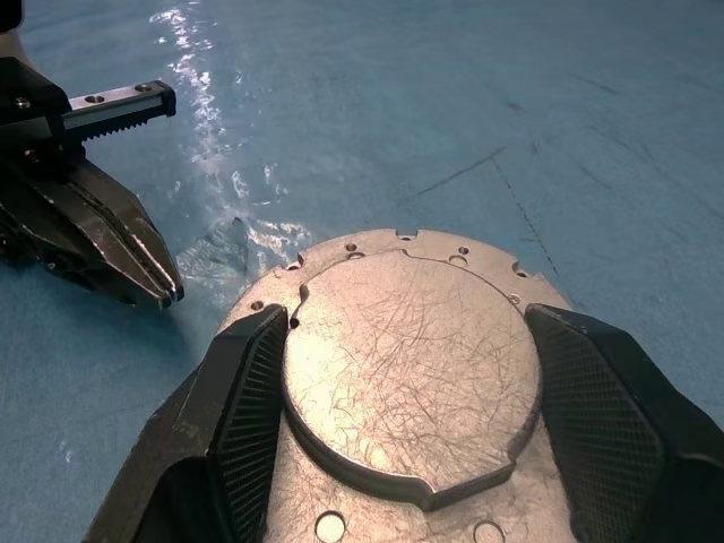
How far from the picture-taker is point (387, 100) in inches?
10.29

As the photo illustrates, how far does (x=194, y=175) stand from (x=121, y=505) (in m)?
0.183

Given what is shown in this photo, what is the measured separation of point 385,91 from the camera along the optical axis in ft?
0.878

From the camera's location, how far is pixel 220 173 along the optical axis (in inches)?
8.48

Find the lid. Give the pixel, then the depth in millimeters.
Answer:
[408, 360], 95 millimeters

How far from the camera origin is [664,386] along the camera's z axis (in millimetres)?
68

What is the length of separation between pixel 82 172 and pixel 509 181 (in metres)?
0.170

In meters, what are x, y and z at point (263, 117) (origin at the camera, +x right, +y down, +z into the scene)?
(-0.052, -0.088, 0.250)

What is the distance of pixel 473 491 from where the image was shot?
8.0cm

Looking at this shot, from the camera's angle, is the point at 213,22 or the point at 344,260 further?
the point at 213,22

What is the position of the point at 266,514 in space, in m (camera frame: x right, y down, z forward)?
(-0.016, 0.043, 0.079)

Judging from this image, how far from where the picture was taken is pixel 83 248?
128 millimetres

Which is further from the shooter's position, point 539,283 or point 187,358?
point 187,358

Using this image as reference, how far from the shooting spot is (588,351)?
0.258 ft

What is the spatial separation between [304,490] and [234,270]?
0.105 m

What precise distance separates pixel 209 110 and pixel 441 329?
218mm

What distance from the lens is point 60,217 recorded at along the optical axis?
0.137m
